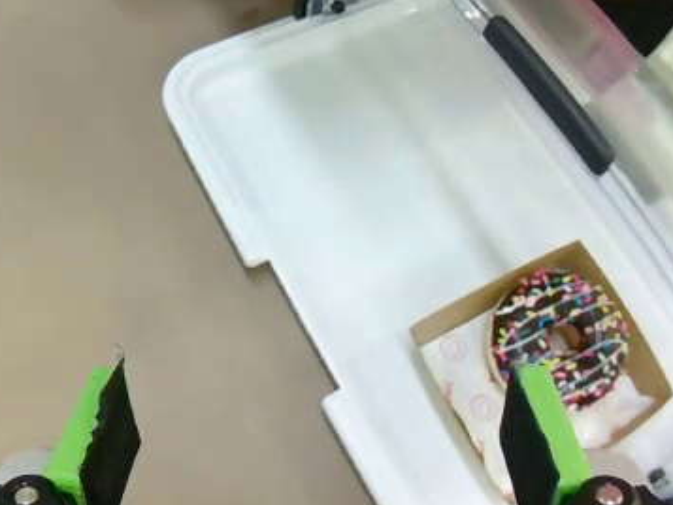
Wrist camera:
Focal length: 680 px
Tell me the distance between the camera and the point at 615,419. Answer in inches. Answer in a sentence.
The point at 615,419 sits about 16.6 in away.
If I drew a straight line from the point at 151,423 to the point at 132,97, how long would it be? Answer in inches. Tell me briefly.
Estimated: 10.1 in.
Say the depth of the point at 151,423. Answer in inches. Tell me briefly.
About 16.6 in from the camera.
